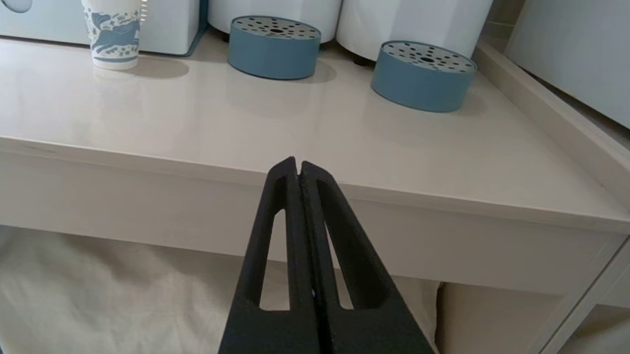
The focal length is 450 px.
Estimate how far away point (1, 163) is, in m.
0.393
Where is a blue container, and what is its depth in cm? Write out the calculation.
Pixel: (422, 76)
Edges: (376, 63), (467, 89)
Span in pixels = sqrt((467 - 376)**2 + (89 - 63)**2) = 95 px
True span ~ 11.2 cm
Distance from the camera = focal length * true span / span in pixels = 450 * 11.2 / 95 = 53.1 cm
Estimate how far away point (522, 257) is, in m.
0.416
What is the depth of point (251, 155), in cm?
39.9
